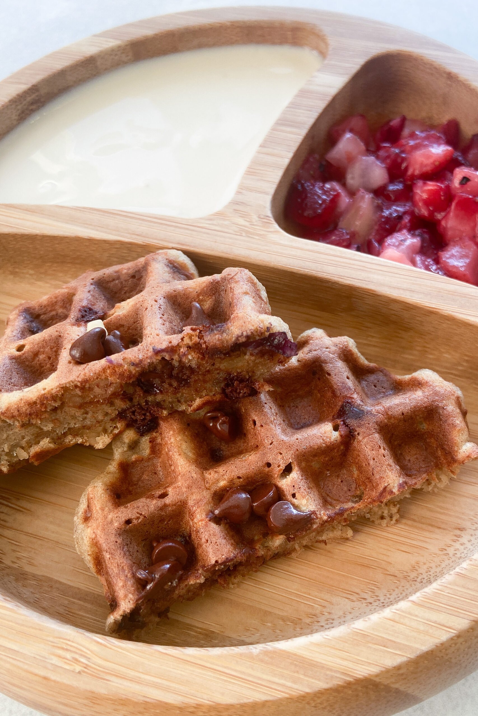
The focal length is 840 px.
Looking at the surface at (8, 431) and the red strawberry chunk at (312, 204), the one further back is the red strawberry chunk at (312, 204).
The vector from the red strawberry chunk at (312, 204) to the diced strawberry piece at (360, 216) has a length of fourteen millimetres.
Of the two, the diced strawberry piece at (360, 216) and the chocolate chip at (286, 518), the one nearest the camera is the chocolate chip.
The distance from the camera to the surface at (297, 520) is one hundred seventy-three millimetres.
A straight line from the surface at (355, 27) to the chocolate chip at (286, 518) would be one hundred sixty-three millimetres long.
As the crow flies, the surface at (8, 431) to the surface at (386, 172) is one hundred thirty millimetres.
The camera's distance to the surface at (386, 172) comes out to two hundred forty-one millimetres.
